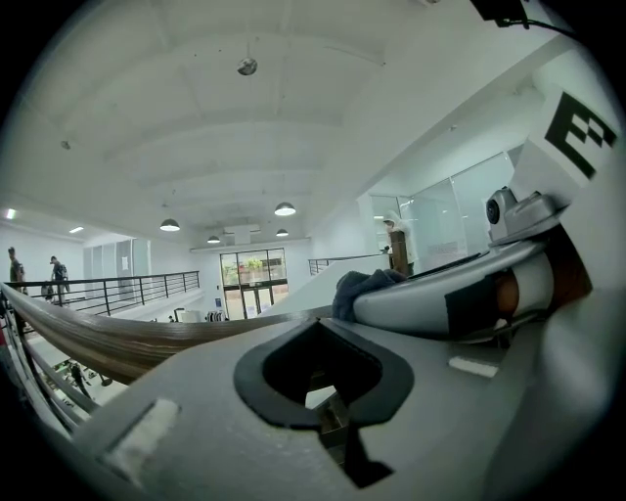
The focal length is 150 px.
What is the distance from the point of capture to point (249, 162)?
3.20 meters

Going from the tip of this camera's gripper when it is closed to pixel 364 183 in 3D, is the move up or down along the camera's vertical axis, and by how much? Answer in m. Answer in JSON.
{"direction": "up", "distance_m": 1.072}

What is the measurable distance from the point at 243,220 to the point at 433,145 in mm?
6506

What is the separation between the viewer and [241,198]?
4.26 m

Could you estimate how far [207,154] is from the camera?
99.32 inches

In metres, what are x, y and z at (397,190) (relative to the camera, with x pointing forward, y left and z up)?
(3.365, -2.086, 1.434)

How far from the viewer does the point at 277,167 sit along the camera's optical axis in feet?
11.83

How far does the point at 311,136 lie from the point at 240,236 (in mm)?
4441

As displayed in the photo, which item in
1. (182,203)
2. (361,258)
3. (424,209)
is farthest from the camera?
(182,203)

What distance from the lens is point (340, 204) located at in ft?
10.28

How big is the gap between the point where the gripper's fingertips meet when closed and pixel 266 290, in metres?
6.42

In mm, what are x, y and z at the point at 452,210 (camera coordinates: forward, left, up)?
(2392, -2847, 744)

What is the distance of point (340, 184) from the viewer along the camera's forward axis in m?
3.00

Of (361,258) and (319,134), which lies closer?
(361,258)

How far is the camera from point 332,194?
354.5 centimetres

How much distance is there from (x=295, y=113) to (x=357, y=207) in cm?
223.6

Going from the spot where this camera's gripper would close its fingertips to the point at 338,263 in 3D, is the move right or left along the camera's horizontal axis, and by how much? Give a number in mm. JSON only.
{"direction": "right", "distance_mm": 267}

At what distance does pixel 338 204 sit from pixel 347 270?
1.95 meters

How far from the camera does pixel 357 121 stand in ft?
6.63

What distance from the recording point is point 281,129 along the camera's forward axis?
8.069ft

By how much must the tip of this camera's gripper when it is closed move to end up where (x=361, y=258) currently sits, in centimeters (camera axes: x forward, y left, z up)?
(169.8, -56.6, -10.1)

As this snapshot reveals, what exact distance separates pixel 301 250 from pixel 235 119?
4.93 metres

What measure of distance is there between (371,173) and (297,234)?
461.1cm

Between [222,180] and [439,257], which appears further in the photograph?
[222,180]

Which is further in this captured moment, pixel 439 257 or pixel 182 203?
pixel 182 203

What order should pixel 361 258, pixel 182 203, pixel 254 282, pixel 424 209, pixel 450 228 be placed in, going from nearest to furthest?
pixel 361 258 → pixel 450 228 → pixel 424 209 → pixel 182 203 → pixel 254 282

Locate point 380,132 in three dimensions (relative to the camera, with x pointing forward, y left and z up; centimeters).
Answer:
(161.3, -88.1, 154.1)
